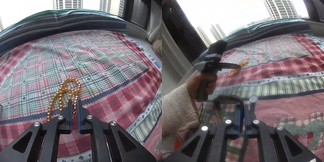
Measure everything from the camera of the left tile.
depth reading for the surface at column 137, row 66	230 mm.
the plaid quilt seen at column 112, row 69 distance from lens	201 mm.
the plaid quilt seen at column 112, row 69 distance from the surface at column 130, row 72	70 mm.
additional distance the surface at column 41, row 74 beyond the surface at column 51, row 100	37 mm.
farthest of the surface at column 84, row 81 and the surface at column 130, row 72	The surface at column 130, row 72.
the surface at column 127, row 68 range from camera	215 mm.
